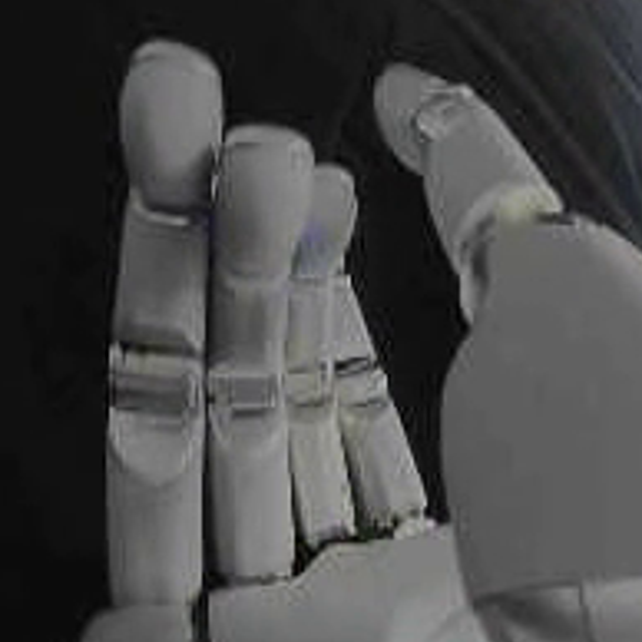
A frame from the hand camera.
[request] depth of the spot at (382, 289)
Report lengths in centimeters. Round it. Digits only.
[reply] 71
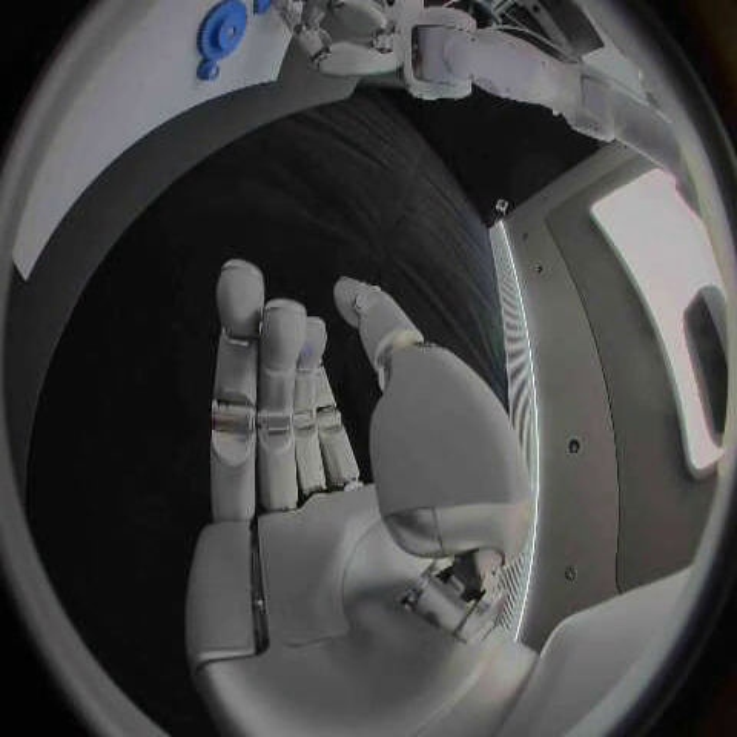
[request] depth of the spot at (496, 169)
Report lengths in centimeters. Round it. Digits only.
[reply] 186
